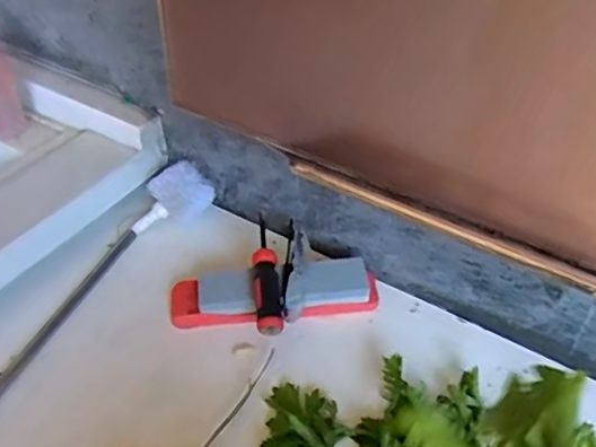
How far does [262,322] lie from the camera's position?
707mm

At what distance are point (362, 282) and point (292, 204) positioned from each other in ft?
0.464

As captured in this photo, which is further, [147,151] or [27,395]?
[147,151]

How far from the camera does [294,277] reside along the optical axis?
755mm

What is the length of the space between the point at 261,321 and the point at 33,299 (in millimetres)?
308

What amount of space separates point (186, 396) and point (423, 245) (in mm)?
312

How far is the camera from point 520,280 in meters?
0.695

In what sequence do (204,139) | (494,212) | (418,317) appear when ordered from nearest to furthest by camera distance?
(494,212) → (418,317) → (204,139)

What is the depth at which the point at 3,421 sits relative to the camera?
672mm

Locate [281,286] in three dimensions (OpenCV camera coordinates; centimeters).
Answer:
(-1.9, 7.1, 75.0)

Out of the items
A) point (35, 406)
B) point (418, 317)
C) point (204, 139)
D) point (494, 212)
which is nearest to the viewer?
point (494, 212)

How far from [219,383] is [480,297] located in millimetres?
306

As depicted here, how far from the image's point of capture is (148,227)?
876mm

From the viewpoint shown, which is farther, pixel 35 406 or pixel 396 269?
pixel 396 269

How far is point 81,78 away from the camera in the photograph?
0.959 metres

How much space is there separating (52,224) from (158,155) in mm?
177

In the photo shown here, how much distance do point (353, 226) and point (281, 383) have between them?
210 mm

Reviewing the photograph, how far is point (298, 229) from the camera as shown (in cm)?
79.8

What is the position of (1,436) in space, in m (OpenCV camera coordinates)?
(-0.300, 0.216, 0.659)

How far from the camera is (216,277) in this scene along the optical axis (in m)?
0.775

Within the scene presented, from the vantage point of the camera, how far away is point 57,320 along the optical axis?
76.3 cm

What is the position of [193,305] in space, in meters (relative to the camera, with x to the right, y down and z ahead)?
(-0.122, 0.096, 0.766)
